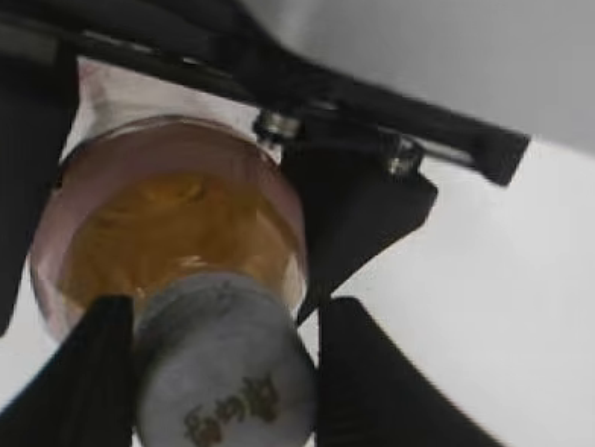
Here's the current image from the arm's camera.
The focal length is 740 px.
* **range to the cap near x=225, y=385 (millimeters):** 108
